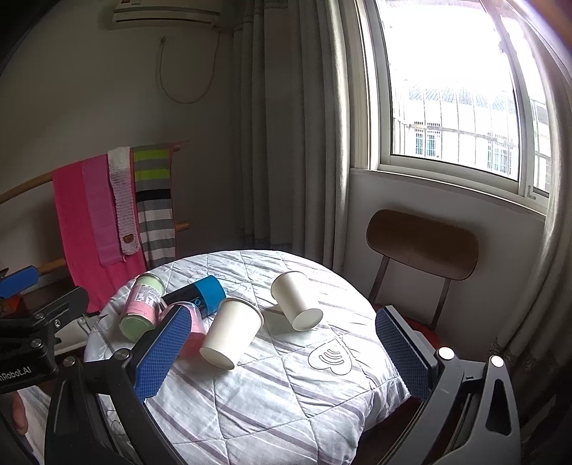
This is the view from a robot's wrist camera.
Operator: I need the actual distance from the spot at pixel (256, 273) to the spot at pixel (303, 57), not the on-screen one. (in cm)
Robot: about 98.7 cm
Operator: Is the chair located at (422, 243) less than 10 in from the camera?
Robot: no
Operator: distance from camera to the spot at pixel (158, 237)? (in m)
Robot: about 1.070 m
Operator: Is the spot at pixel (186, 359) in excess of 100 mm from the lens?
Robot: yes
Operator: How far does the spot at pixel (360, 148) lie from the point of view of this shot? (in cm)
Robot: about 85.5 cm
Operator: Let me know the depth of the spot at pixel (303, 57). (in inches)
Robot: about 29.7 in
